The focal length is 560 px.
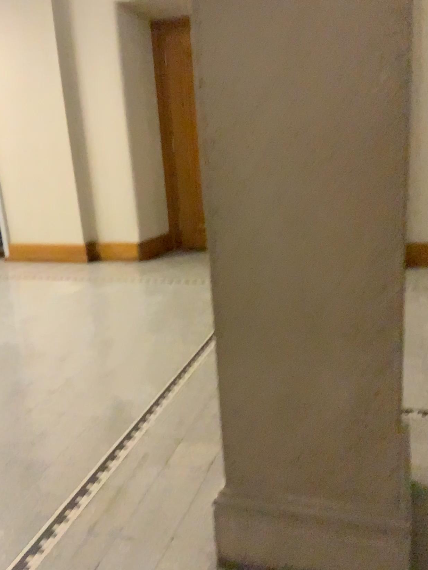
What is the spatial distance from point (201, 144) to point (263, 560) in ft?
4.26

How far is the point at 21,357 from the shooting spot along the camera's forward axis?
3799mm

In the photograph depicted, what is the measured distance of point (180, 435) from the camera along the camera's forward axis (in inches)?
106

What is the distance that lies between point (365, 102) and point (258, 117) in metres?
0.27

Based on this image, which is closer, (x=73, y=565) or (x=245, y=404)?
(x=245, y=404)

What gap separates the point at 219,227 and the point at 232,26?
52 cm

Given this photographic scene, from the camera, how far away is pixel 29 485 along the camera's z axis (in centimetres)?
239

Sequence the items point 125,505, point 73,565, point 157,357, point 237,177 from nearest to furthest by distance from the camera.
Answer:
point 237,177 → point 73,565 → point 125,505 → point 157,357

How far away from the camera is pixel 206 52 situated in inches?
56.1

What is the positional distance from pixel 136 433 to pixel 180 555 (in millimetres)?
873

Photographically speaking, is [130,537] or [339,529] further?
[130,537]

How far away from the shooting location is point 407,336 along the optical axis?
3685mm

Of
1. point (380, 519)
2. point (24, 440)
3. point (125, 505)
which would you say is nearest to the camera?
point (380, 519)

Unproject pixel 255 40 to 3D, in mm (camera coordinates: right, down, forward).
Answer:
(106, -620, 1386)

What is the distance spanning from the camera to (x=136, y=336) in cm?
406

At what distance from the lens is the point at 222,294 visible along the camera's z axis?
1612 millimetres

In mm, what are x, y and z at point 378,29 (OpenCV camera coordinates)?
(389, -604, 1288)

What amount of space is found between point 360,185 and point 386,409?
627mm

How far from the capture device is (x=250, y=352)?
1.63 meters

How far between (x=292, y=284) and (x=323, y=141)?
0.39 m

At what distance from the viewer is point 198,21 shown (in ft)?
4.64

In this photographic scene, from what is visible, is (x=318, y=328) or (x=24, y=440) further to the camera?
(x=24, y=440)

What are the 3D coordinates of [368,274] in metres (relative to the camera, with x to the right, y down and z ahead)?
(0.41, -0.03, 1.46)
